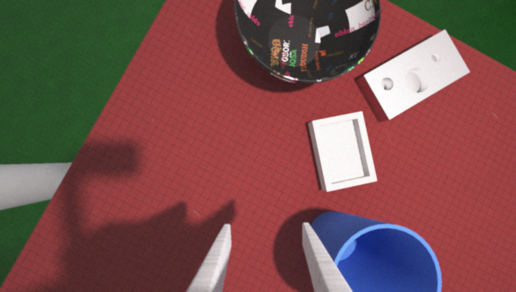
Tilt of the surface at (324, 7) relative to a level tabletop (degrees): 50
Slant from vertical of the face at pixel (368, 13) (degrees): 16
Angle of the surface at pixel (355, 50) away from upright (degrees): 24
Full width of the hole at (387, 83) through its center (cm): 1.6
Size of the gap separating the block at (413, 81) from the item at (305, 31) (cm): 3.4
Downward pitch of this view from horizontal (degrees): 85
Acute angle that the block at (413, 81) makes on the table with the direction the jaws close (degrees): 28
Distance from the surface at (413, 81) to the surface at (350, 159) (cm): 12.6
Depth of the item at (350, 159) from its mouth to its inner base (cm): 1.2
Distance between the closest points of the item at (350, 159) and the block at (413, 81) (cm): 2.2
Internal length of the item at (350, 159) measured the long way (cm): 6.9
